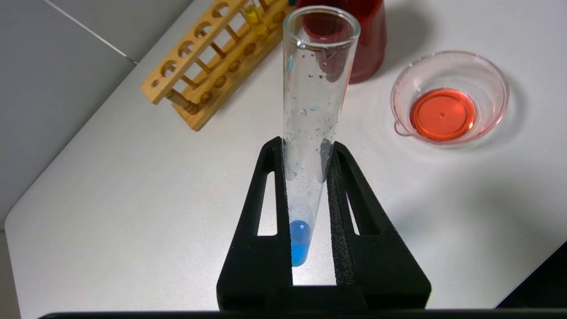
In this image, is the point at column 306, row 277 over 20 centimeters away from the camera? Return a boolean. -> true
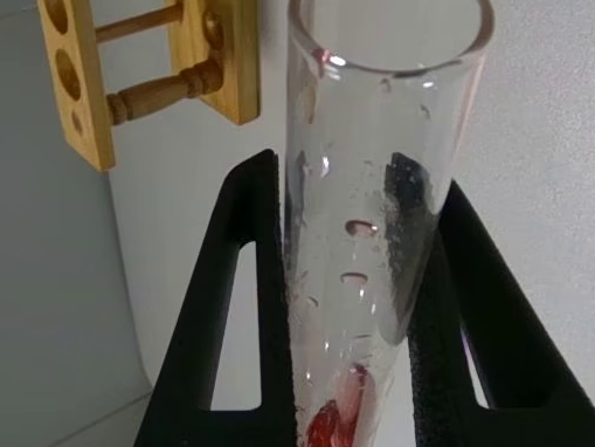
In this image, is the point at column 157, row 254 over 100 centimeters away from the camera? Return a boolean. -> false
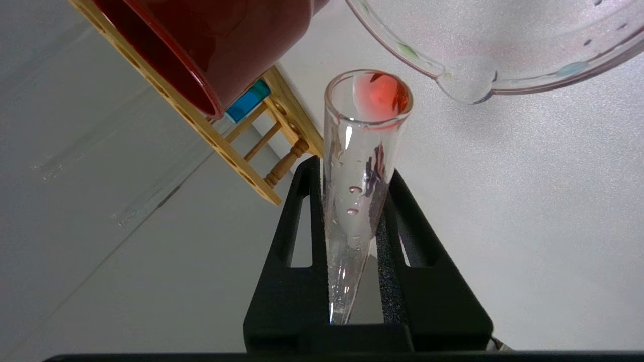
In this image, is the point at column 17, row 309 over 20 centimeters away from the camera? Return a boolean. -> true
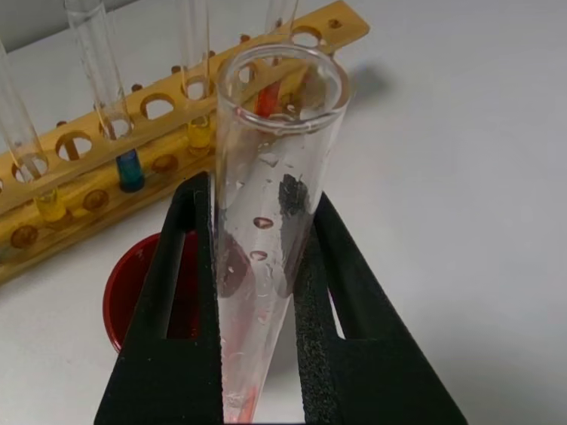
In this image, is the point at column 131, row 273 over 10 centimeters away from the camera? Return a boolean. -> true
